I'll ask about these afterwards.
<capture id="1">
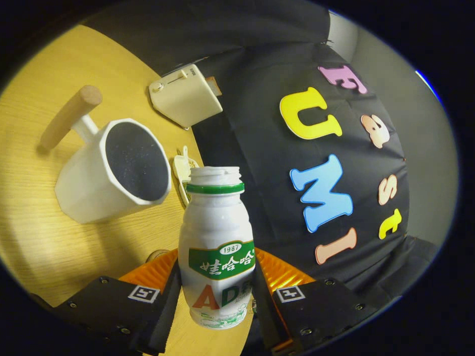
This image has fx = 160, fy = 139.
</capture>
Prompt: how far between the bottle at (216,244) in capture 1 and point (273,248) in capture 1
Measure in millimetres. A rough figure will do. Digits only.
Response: 718

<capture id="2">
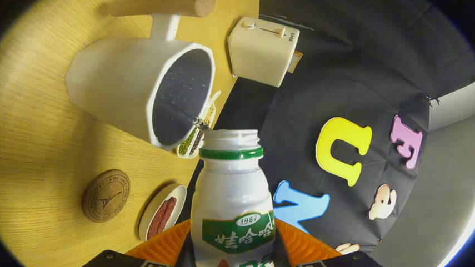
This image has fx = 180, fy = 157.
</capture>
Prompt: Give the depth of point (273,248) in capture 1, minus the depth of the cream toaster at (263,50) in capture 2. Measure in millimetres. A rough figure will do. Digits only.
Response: 321

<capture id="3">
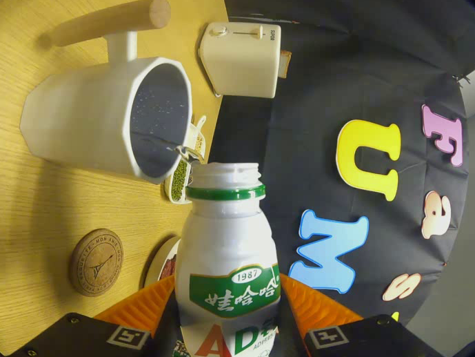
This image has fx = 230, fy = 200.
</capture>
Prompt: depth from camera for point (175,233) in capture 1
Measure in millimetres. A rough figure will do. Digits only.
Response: 263

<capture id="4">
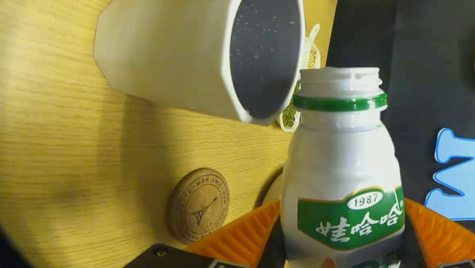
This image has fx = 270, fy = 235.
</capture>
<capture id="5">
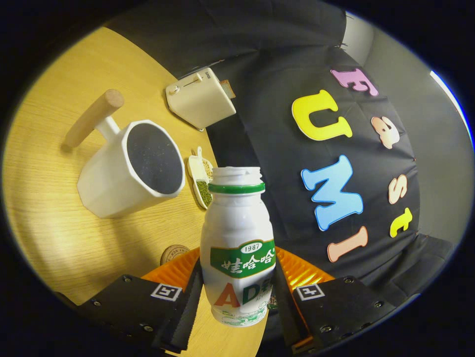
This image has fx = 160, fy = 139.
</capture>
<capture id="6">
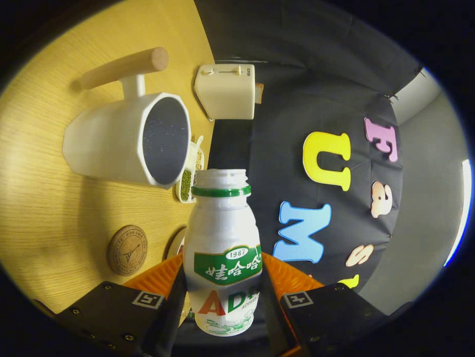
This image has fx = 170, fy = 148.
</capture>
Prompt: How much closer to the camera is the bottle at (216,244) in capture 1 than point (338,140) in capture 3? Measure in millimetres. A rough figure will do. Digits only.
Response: 593

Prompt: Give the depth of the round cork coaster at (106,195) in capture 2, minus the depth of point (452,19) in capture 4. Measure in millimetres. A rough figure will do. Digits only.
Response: -277

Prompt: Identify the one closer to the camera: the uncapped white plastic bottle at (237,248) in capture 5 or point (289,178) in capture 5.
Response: uncapped white plastic bottle at (237,248) in capture 5

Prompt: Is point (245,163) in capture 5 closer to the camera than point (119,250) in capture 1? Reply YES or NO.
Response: NO.

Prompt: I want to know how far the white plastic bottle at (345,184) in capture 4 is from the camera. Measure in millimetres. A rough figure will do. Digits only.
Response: 88

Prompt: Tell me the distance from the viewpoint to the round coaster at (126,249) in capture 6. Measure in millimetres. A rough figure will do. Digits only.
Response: 170

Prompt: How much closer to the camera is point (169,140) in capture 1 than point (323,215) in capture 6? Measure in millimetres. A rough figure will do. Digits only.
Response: 282

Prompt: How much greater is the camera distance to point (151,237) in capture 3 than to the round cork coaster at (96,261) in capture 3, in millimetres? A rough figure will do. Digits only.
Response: 157

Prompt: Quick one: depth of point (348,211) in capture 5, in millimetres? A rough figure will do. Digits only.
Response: 623

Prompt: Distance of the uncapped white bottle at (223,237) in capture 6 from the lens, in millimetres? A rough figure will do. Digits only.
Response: 89

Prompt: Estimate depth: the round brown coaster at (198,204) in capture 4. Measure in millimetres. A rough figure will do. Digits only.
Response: 249

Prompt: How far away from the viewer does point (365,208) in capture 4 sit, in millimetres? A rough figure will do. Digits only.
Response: 87

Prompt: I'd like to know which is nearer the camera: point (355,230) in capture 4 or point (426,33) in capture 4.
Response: point (355,230) in capture 4

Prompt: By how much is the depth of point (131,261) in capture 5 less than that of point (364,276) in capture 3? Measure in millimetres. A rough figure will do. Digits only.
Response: 546

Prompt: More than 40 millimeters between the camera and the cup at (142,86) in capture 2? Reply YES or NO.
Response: YES.

